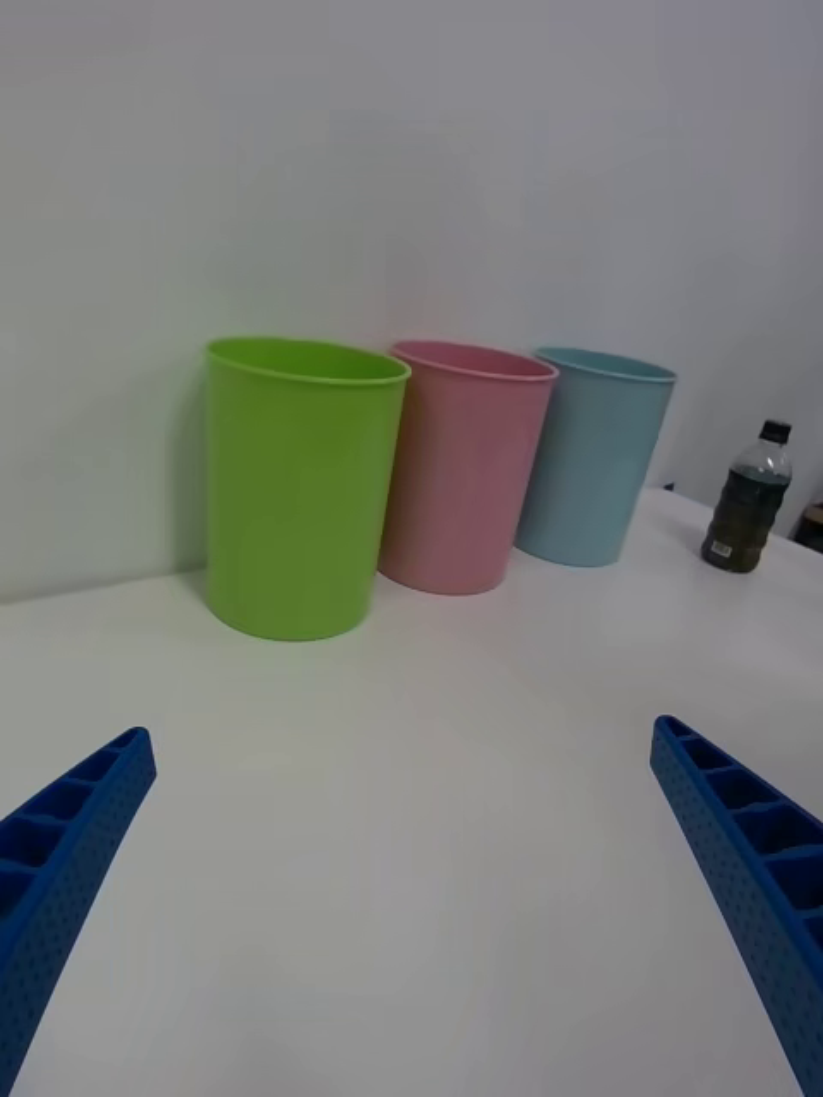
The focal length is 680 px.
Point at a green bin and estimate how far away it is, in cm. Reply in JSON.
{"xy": [300, 485], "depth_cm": 48.5}
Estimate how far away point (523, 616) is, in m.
0.63
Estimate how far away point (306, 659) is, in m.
0.52
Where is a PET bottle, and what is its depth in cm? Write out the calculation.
Pixel: (750, 499)
Edge pixels: (722, 570), (781, 422)
Span in pixels = sqrt((781 - 722)^2 + (570 - 422)^2) = 159 px
Real span ≈ 18.1 cm
Distance from the camera = focal length * real span / span in pixels = 680 * 18.1 / 159 = 77.4 cm
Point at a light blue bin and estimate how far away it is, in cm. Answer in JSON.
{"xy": [592, 455], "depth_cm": 68.0}
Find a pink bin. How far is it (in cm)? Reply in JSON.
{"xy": [463, 467], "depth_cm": 58.1}
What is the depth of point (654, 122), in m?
0.72
